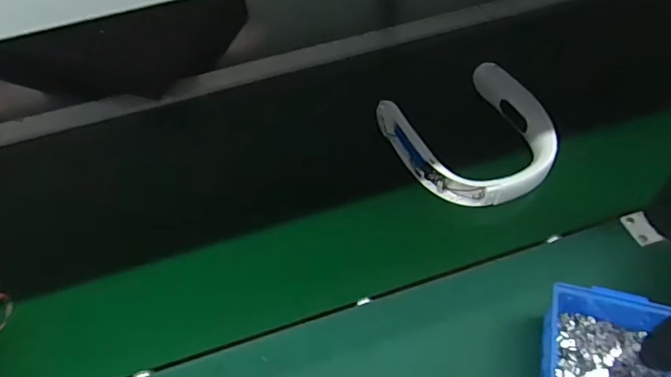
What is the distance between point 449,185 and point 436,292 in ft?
0.499

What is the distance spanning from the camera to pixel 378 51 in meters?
0.841

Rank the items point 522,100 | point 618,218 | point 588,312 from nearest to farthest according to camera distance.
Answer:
point 588,312 → point 618,218 → point 522,100

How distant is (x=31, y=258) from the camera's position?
0.846 m

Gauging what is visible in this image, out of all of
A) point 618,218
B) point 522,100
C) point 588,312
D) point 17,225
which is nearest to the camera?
point 588,312

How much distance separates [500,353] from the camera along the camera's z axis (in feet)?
1.702

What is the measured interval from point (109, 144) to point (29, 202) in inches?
6.32

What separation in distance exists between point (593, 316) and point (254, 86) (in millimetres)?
628

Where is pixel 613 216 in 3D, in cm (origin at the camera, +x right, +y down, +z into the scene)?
(34.5, 3.5, 63.2)

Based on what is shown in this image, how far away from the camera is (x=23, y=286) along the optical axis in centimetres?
84.6

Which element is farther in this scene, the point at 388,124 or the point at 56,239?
the point at 56,239

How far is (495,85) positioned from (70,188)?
0.709m

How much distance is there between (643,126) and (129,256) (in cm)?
82.7

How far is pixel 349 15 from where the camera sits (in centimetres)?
161.2

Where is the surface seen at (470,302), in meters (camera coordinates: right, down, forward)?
(0.146, 0.123, 0.549)

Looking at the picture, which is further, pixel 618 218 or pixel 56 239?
pixel 56 239

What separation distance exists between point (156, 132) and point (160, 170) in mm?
66

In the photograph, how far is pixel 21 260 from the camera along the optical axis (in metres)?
0.845

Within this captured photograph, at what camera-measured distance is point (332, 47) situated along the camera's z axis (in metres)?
0.867

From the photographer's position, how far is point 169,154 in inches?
35.12

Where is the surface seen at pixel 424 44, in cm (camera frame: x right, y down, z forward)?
(14.4, -23.3, 82.5)

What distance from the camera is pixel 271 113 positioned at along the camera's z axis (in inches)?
35.37

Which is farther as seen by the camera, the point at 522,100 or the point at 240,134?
the point at 240,134
